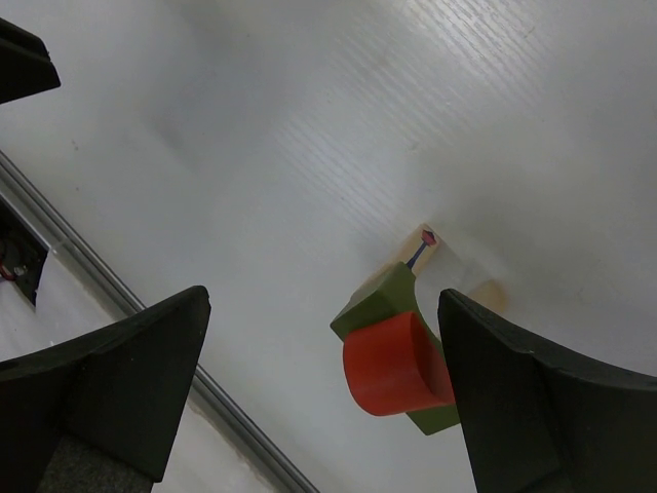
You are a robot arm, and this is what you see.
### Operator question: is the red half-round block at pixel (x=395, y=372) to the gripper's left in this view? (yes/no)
no

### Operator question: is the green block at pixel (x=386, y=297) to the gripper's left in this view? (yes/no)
no

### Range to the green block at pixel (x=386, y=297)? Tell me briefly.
14.7 cm from the camera.

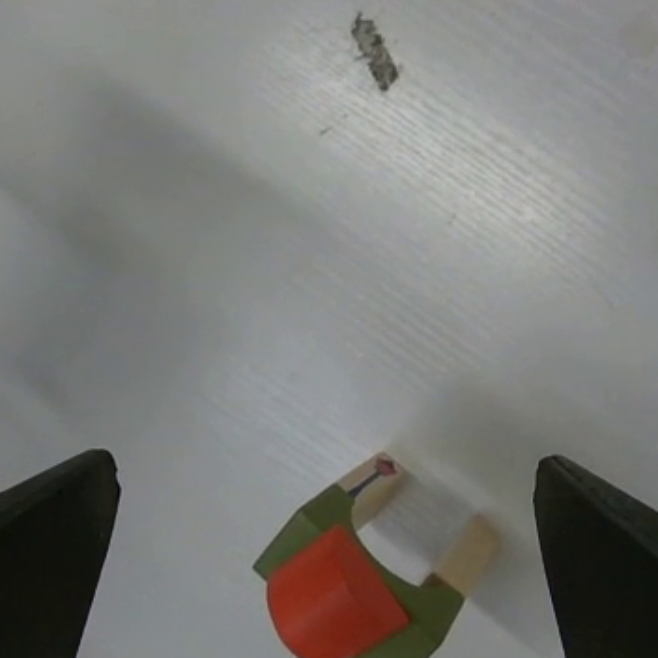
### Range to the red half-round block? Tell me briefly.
21.2 cm from the camera.

